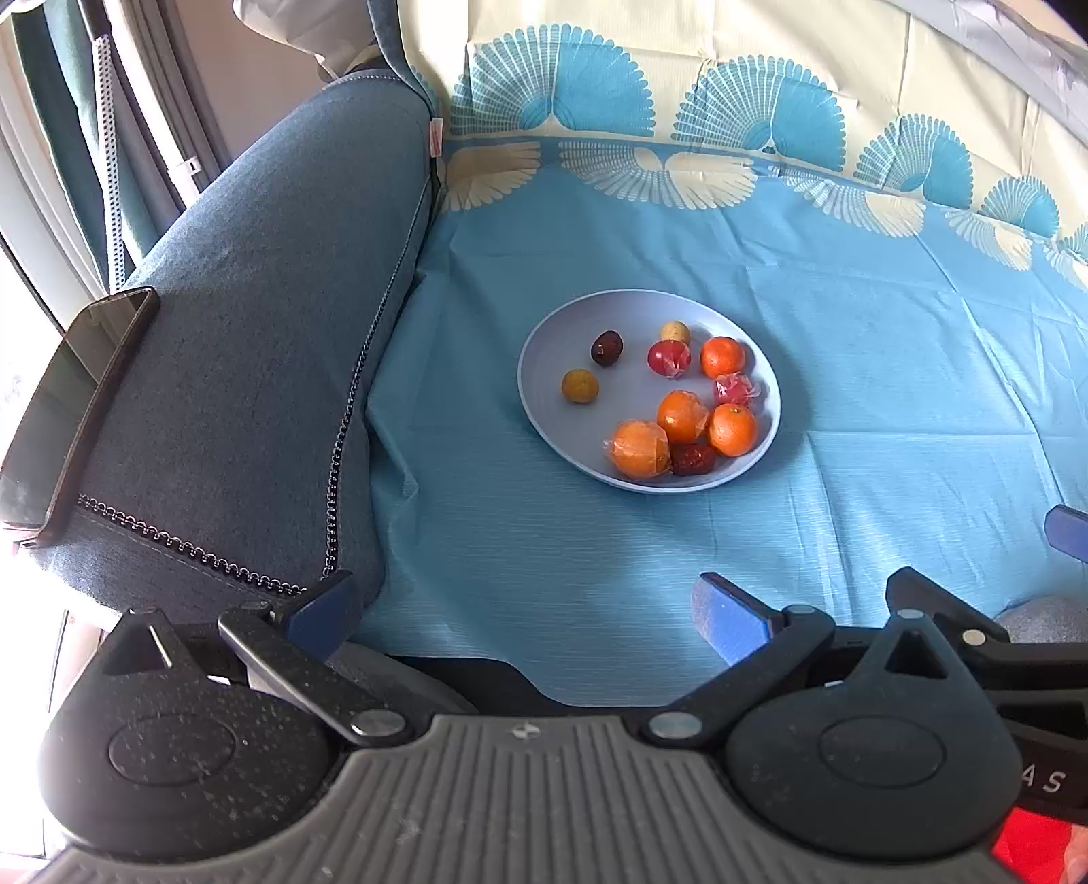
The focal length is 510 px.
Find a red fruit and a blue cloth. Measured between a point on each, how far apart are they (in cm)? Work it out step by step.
Red fruit: at (670, 357), depth ~ 36.9 cm
Blue cloth: at (931, 369), depth ~ 38.3 cm
Offset in the image plane ~ 29.4 cm
Depth offset = 38.3 - 36.9 = 1.4 cm
Total distance = sqrt(offset in the image plane**2 + depth offset**2) = sqrt(29.4**2 + 1.4**2) = 29.4 cm
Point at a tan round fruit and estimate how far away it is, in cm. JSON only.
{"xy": [579, 385], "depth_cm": 36.1}
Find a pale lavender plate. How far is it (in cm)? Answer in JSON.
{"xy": [557, 348], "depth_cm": 39.0}
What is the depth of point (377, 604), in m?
0.273
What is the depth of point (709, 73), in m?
0.492
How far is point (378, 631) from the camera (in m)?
0.263
